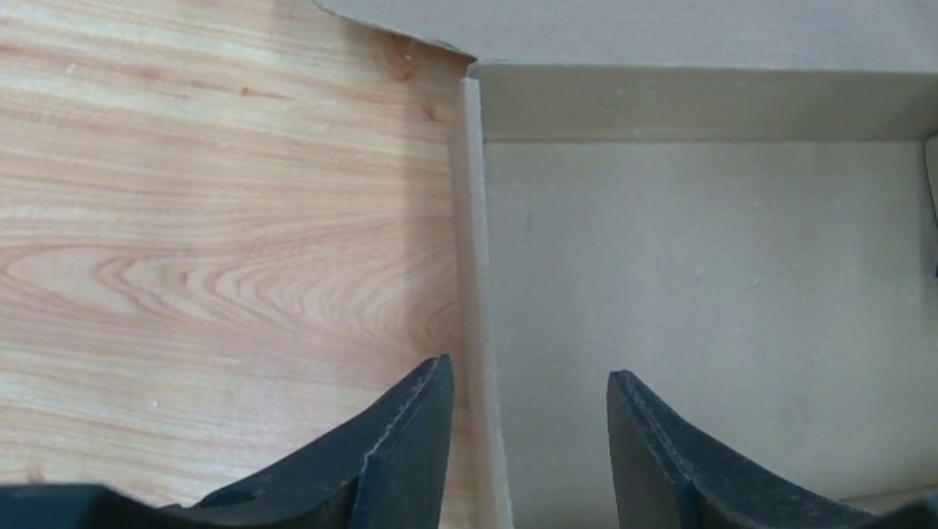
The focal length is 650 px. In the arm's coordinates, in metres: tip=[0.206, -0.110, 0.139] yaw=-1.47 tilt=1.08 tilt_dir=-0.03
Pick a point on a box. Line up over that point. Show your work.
Box: pixel (739, 109)
Spot straight below the gripper: (459, 396)
Offset right in the image ≈ 0.119 m
Offset up in the image ≈ 0.131 m
Image right, in the arm's axes = (cos(yaw), sin(yaw)) = (cos(-1.47), sin(-1.47)) = (0.101, -0.995)
Image up, in the arm's axes = (-sin(yaw), cos(yaw)) = (0.995, 0.101)
Move = offset right × image right + offset up × image up = 0.119 × (0.101, -0.995) + 0.131 × (0.995, 0.101) = (0.142, -0.105) m
New position = tip + move = (0.206, -0.110) + (0.142, -0.105) = (0.348, -0.215) m
Length of the move = √(0.142² + (-0.105)²) = 0.177 m
Lined up before moving (within 0.02 m)? 0.177 ≥ 0.02, so no
